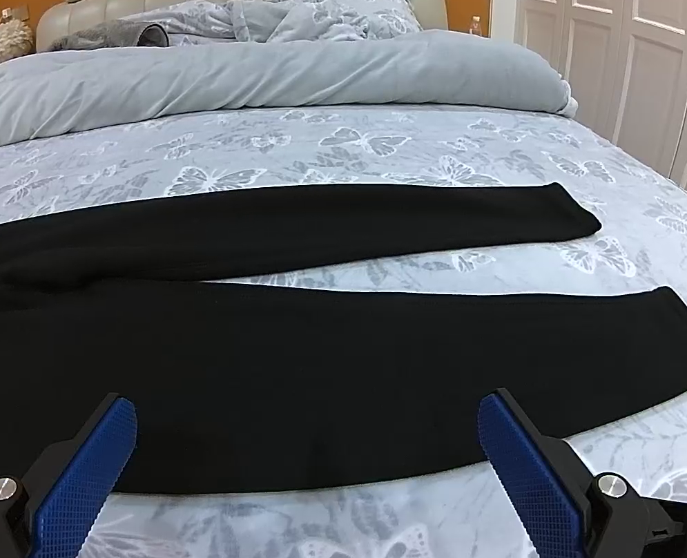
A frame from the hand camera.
> Tell me how much more distant the spot at (30,99) is than the spot at (581,282).
A: 0.190 meters
B: 0.412 meters
C: 0.894 meters
D: 1.939 meters
B
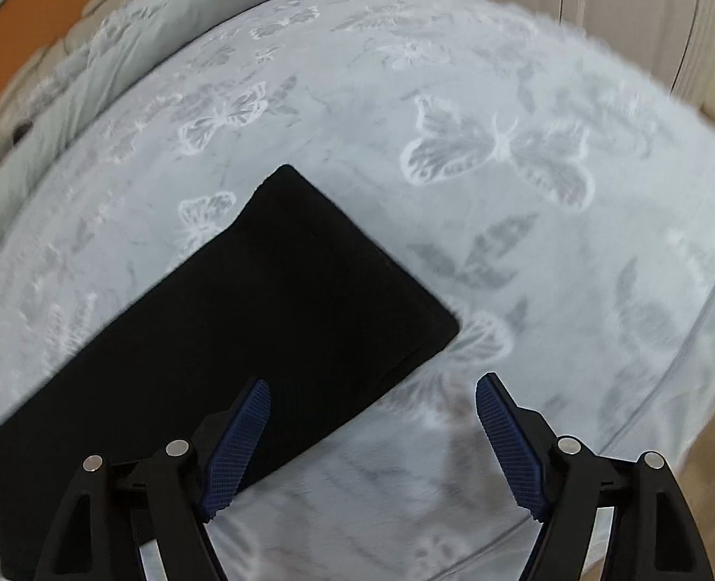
> Tell me how much more distant the spot at (335,23) is than the spot at (496,499).
A: 0.056 meters
B: 0.241 meters
C: 0.116 meters
D: 0.502 meters
B
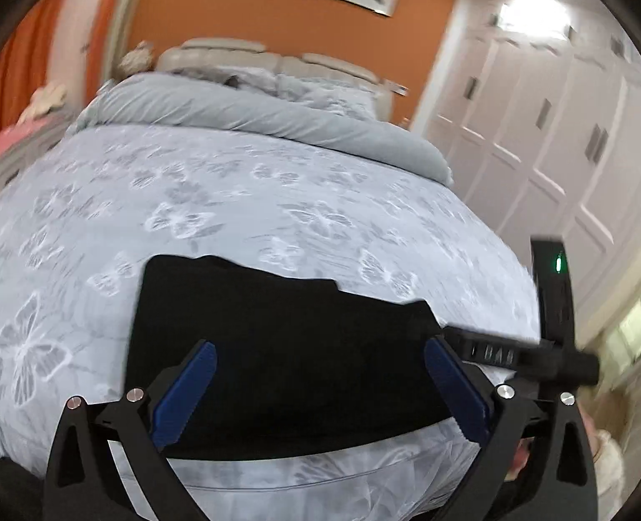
> Tell me how much more distant the spot at (451,132) is than the spot at (484,218).
A: 0.554 meters
B: 0.977 meters
C: 1.724 meters
D: 0.314 meters
D
